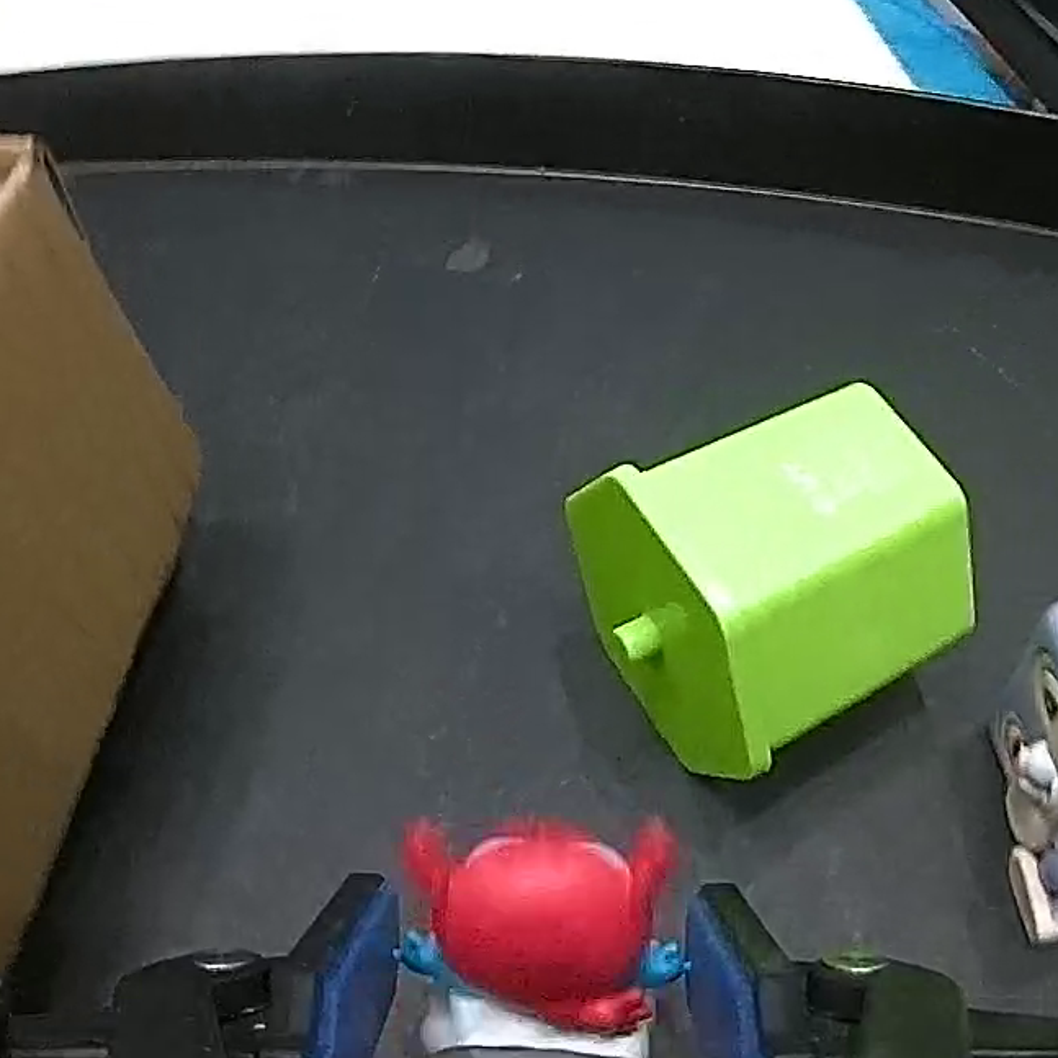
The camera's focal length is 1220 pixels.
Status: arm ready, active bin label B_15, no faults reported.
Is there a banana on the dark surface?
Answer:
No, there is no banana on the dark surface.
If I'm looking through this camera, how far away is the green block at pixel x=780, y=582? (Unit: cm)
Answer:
Approximately 17.4 centimeters
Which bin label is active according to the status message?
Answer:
The active bin label is B_15.
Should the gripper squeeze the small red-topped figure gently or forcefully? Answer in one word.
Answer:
Gently
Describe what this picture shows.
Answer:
A gripper with blue-padded fingers is around a small red, blue and white figure on a dark surface, with a bright green plastic container, a brown cardboard box and part of another figure nearby.
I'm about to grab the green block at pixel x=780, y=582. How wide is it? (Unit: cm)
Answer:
Approximately 6.3 centimeters
